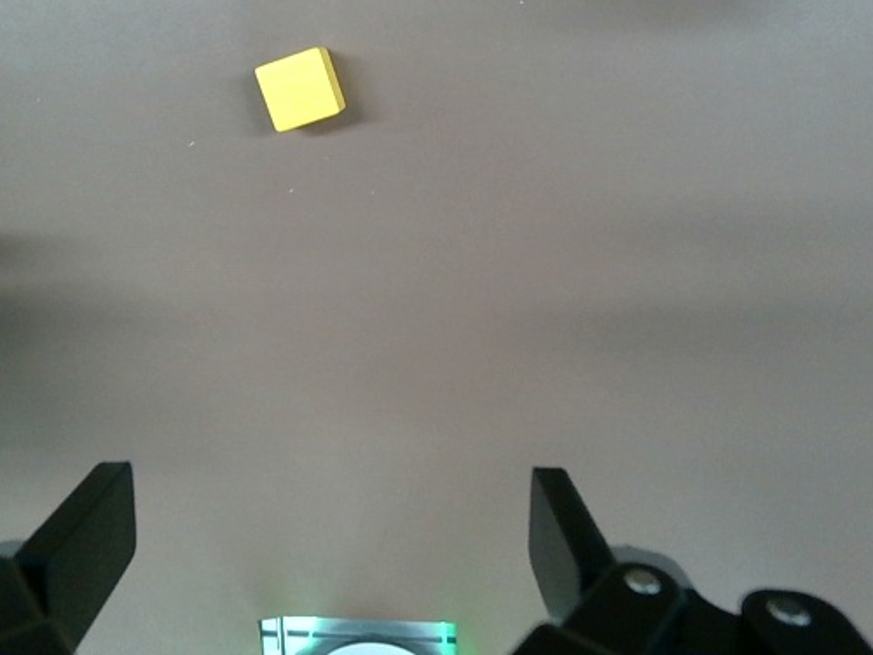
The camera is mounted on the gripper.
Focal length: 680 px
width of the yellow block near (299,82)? 0.054 m
